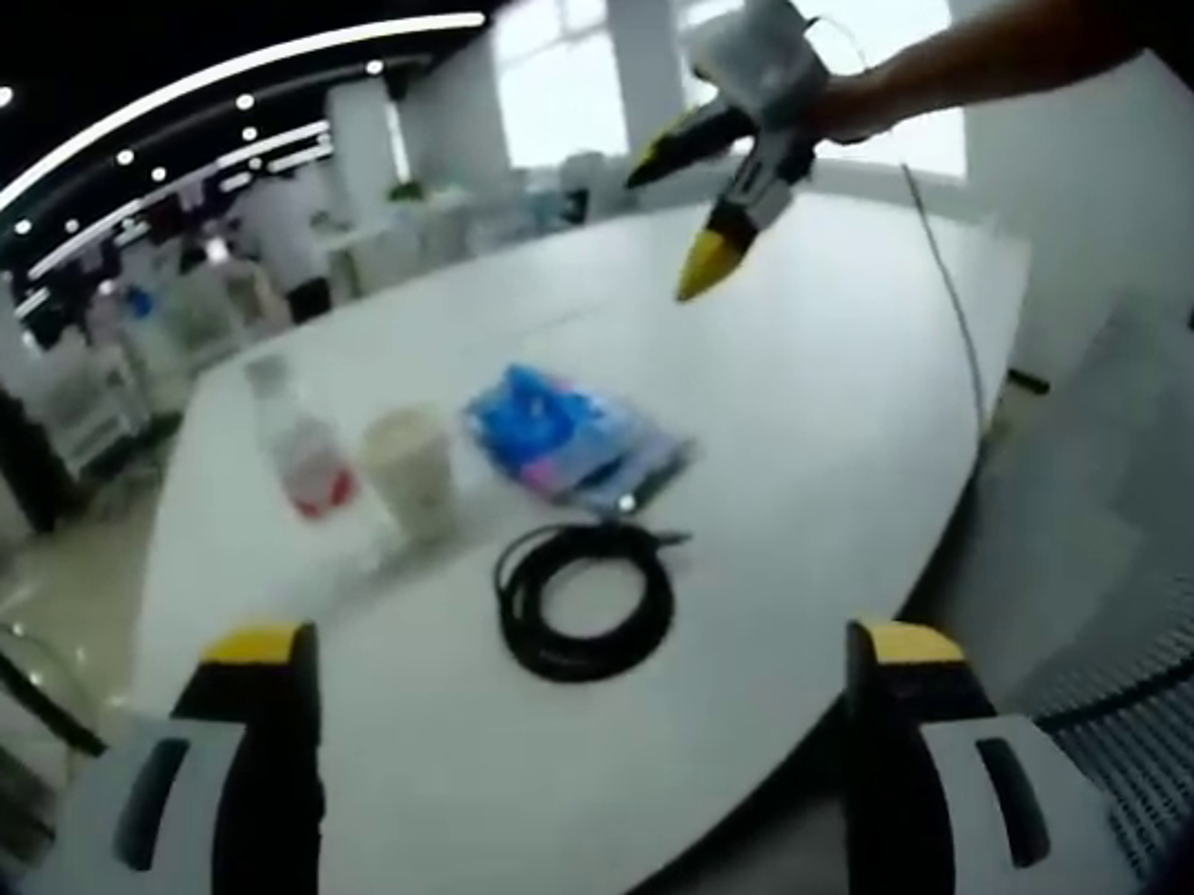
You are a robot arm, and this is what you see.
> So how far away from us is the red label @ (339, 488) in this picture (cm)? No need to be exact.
28 cm.
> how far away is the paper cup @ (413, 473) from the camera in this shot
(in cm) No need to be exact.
30 cm.
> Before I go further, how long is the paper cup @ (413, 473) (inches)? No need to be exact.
4 in.
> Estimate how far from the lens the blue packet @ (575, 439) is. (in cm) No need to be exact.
35 cm.
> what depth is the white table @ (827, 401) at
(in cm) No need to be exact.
42 cm.
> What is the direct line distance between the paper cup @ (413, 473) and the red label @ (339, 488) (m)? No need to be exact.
0.05 m.
